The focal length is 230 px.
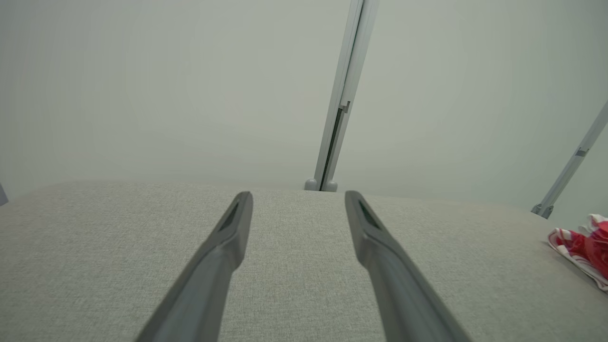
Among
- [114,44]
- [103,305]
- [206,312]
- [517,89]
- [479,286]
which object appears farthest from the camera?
[517,89]

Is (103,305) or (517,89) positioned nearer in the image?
(103,305)

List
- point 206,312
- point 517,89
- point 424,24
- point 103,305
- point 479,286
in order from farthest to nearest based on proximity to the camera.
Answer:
point 517,89, point 424,24, point 479,286, point 103,305, point 206,312

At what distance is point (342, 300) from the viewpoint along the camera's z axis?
228 mm

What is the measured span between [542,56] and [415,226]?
2.597ft

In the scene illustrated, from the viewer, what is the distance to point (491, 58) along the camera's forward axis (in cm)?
67.8

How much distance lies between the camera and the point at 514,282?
0.29m

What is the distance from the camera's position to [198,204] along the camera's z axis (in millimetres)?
346

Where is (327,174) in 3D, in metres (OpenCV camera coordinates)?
(0.079, -0.018, 0.795)

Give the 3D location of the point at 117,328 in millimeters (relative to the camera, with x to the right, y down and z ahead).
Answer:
(-145, 116, 174)

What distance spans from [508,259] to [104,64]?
904 mm

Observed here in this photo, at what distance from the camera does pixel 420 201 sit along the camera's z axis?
499 mm

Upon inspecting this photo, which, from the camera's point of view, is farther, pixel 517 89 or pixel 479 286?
pixel 517 89

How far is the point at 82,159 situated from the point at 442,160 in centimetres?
113.3

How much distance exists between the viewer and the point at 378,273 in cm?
7.0

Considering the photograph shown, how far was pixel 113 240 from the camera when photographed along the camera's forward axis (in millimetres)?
254

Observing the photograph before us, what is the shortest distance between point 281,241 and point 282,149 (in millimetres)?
466

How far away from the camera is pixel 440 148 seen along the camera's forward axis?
0.80 metres

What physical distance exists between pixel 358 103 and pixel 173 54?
0.50 m

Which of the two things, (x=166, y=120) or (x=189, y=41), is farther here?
(x=166, y=120)

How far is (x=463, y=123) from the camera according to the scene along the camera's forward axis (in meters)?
0.77

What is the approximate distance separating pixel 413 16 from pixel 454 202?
0.49 meters

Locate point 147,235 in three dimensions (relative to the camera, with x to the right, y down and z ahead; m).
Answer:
(-0.183, 0.065, 0.268)
